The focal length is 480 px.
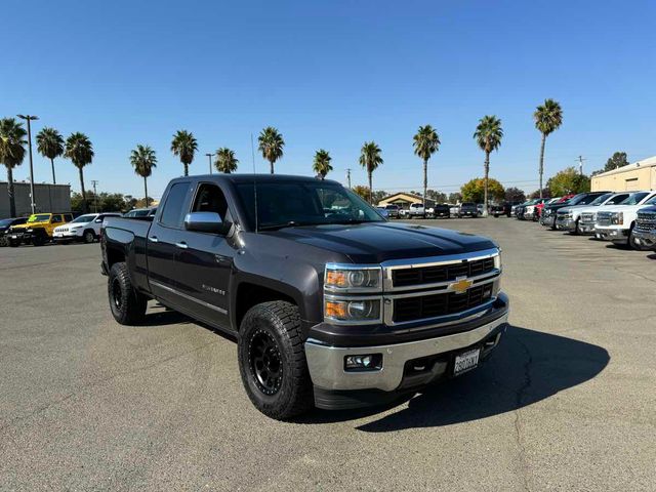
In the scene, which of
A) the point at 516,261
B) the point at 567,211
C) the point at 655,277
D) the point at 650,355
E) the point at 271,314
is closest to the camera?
the point at 271,314

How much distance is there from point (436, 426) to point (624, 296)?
6.21 metres

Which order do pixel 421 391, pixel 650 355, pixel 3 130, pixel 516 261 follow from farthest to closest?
pixel 3 130
pixel 516 261
pixel 650 355
pixel 421 391

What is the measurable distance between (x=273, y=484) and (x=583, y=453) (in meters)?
2.02

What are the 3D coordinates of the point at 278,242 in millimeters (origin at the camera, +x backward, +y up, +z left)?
(-3678, 27, 380)

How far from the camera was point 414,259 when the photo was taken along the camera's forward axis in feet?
10.8

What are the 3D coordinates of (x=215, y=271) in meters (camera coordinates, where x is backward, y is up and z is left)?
(-4.32, -0.23, 1.01)

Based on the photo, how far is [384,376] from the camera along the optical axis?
3.17m

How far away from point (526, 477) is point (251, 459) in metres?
1.70

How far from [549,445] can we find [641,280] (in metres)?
8.01

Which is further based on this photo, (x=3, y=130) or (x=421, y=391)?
(x=3, y=130)

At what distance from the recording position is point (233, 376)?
15.1 feet

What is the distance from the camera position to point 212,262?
436 centimetres

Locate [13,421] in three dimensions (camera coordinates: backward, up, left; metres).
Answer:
(-3.71, -1.36, 2.42)

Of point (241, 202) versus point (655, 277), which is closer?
point (241, 202)

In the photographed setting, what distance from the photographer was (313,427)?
3557 millimetres

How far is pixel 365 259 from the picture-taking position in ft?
10.3

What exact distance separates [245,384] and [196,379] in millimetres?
881

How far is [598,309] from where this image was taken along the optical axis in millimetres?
7242

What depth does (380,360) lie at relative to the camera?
3145mm

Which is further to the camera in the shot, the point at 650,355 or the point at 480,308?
the point at 650,355

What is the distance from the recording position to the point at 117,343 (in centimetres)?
579

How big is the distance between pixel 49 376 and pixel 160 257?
1582 millimetres
